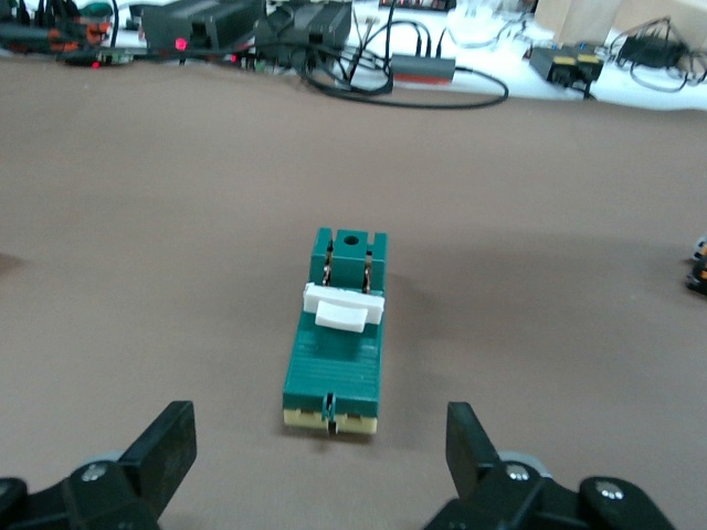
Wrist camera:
<question>Please report the distance between the lens and the point at (619, 106).
(A) 1.03 m
(B) 0.58 m</question>
<answer>B</answer>
<question>Compute the norm of the vector from the point at (542, 300) to the point at (650, 43).
(A) 0.73 m
(B) 1.20 m</question>
<answer>A</answer>
<question>If you stretched a string from the point at (619, 106) straight to the point at (351, 357), how long would it be?
(A) 0.36 m
(B) 0.58 m</question>
<answer>B</answer>
<question>What's the distance from my viewpoint to the point at (650, 43)?
(A) 0.74 m
(B) 0.34 m
(C) 1.60 m</question>
<answer>A</answer>
<question>I want to know how far the point at (336, 282) is from the camera.
(A) 0.38 m
(B) 0.23 m
(C) 0.09 m
(D) 0.14 m</question>
<answer>B</answer>
<question>What distance separates the point at (122, 347) from the camera?
(A) 0.11 m
(B) 0.24 m</question>
<answer>B</answer>
<question>closest to cam between the point at (542, 300) and the point at (377, 347)?
(A) the point at (542, 300)
(B) the point at (377, 347)</question>
<answer>B</answer>
